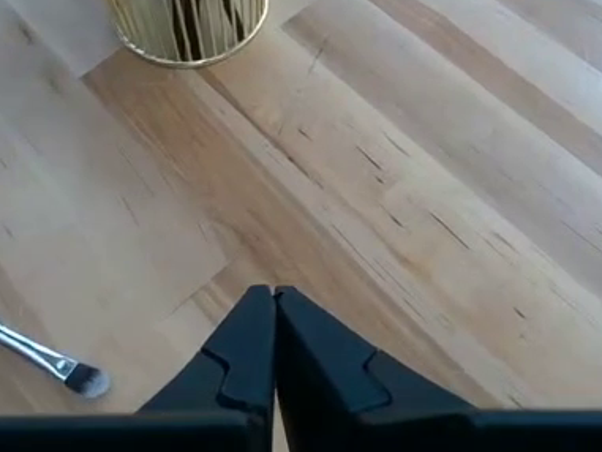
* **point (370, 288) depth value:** 0.21 m
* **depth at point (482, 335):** 0.20 m
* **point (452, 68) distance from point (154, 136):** 0.14 m
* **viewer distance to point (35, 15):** 0.24 m
